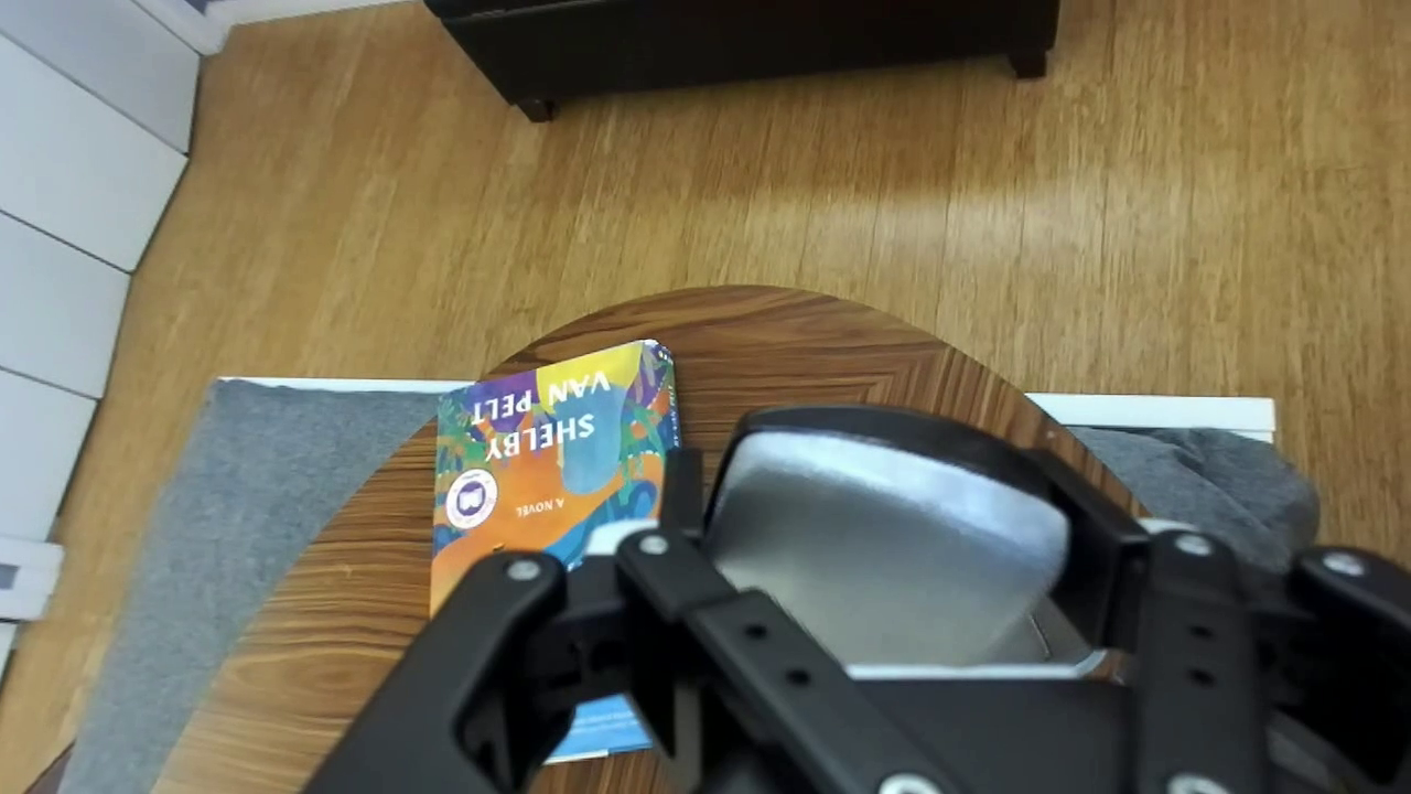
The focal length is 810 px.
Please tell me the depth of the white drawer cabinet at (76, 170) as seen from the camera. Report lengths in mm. Roughly 2125 millimeters.
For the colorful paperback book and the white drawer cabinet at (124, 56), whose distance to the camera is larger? The white drawer cabinet.
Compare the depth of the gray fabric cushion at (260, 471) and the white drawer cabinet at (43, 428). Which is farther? The white drawer cabinet.
